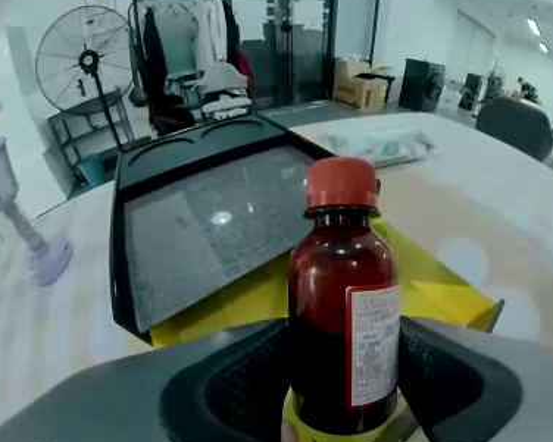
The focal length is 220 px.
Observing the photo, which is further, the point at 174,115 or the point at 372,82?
the point at 372,82

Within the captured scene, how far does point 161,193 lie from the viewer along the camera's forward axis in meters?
0.245

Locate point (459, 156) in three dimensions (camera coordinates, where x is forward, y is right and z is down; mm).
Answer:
(364, 391, -144)

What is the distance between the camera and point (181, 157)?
260mm

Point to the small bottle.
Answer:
(343, 295)

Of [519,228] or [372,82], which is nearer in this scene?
[519,228]

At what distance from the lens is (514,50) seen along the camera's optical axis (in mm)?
2959

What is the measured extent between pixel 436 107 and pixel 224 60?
386.3 centimetres

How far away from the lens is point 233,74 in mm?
2123

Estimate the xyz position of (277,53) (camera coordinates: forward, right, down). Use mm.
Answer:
(2863, -115, -2473)

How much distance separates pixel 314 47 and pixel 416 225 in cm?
392.7

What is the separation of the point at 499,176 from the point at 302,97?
3.750 metres

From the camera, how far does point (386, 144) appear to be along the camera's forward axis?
325 millimetres

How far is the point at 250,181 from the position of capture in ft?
0.783

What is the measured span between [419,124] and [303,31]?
3.435 m

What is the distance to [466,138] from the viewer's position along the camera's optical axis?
1.424 feet

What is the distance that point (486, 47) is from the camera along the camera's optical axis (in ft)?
12.501

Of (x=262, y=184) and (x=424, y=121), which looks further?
(x=424, y=121)
